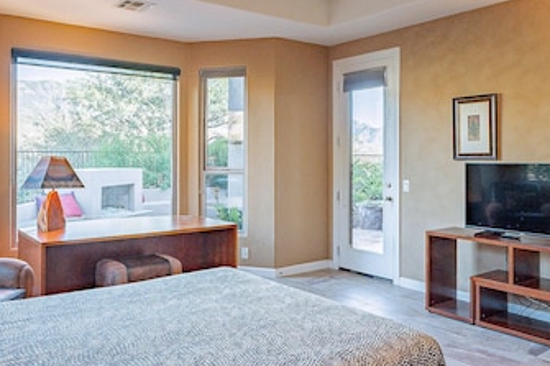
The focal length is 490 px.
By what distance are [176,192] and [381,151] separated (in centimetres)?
233

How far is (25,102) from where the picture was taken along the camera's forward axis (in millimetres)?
4511

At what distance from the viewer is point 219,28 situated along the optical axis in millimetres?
4872

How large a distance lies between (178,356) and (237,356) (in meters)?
0.20

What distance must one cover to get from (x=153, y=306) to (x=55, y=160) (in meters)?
1.90

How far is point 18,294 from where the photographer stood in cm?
298

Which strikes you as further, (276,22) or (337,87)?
(337,87)

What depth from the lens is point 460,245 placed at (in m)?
4.59

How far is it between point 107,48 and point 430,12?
10.5 feet

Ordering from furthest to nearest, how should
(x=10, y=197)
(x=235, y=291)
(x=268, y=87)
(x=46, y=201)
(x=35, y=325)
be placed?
(x=268, y=87) → (x=10, y=197) → (x=46, y=201) → (x=235, y=291) → (x=35, y=325)

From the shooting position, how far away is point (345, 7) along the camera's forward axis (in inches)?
187

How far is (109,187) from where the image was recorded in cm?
508

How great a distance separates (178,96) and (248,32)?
1111 mm

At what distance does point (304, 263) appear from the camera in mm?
5686

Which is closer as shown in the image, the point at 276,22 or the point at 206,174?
the point at 276,22

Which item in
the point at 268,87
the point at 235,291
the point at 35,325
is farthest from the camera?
the point at 268,87

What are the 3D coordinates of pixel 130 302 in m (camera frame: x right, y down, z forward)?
(-0.67, 0.55, 2.26)

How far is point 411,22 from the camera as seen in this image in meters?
4.70

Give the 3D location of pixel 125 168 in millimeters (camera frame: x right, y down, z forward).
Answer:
(-1619, -167, 5190)

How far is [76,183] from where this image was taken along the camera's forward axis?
360 cm

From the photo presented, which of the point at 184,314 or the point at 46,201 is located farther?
the point at 46,201

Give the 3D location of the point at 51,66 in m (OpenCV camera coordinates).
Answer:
(-2.19, -1.15, 4.62)

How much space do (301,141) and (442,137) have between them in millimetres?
1580
